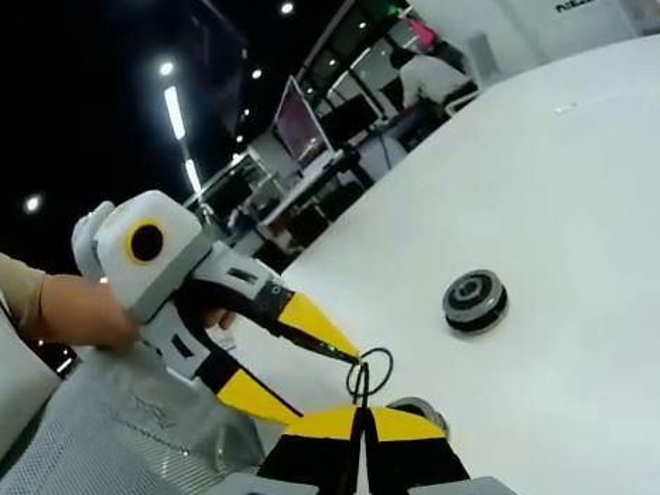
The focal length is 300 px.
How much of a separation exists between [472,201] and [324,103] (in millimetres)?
4512

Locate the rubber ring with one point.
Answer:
(369, 372)

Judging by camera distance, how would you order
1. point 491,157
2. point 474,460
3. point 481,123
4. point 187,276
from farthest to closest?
point 481,123 > point 491,157 > point 187,276 > point 474,460

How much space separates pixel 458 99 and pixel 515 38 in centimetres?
67.8

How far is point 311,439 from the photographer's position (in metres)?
0.072

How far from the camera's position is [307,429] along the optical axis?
0.255 feet

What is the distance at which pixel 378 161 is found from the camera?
6.570ft

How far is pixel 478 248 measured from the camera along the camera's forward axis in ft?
0.762

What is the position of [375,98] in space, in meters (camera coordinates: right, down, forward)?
(0.584, -2.094, 3.781)

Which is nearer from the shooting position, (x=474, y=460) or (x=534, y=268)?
(x=474, y=460)

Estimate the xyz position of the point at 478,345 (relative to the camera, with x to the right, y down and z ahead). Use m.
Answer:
(0.088, 0.059, 0.156)

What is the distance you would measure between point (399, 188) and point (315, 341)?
17.73 inches

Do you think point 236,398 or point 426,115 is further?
point 426,115

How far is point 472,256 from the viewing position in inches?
9.01

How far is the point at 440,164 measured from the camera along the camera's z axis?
0.500 m

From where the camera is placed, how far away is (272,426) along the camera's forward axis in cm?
22.8

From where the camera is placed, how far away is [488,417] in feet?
0.375

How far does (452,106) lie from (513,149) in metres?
1.581
